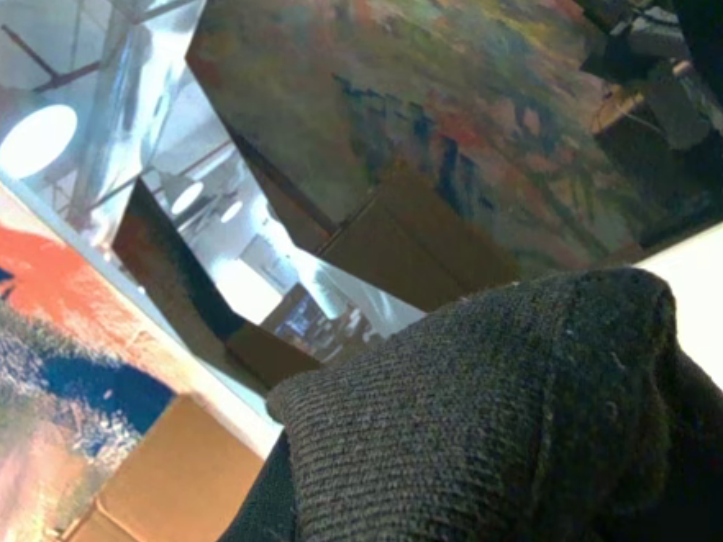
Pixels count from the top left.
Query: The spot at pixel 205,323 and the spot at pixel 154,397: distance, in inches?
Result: 5.9
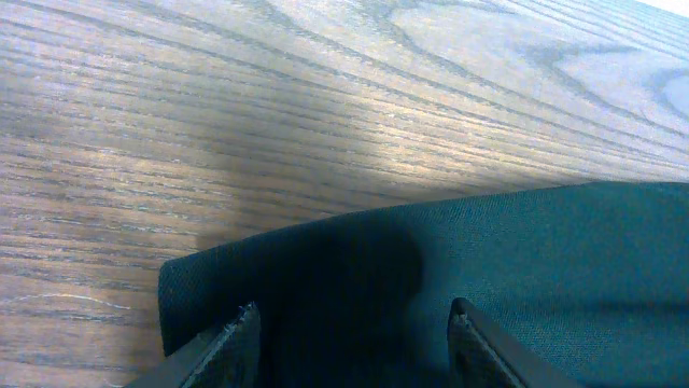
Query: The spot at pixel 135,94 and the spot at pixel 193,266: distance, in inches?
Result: 3.0
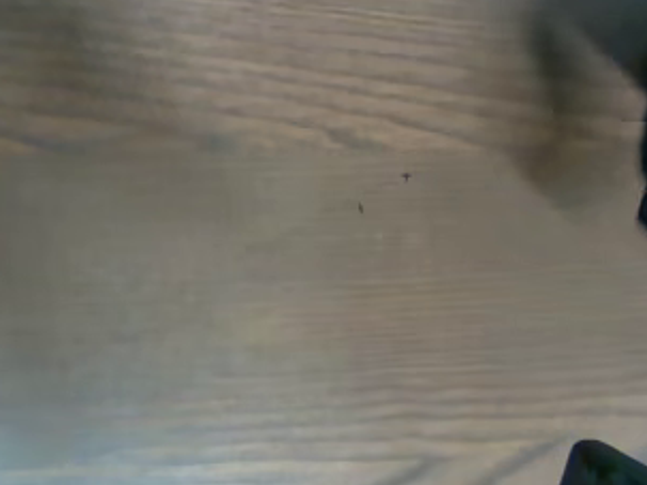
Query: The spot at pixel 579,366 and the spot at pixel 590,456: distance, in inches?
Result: 14.8
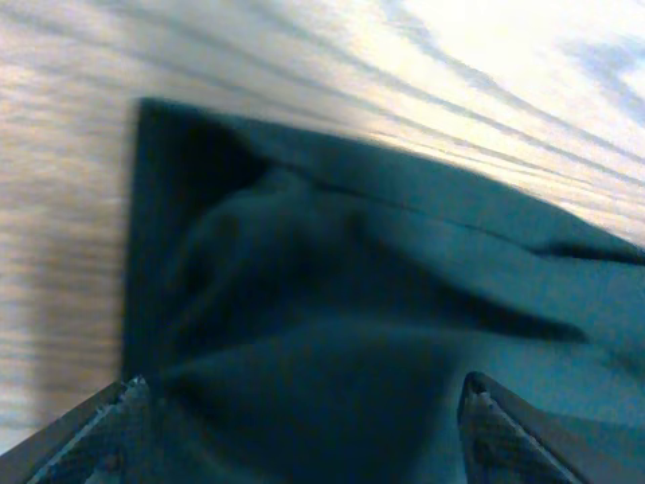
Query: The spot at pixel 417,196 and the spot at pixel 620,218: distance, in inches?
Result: 3.9
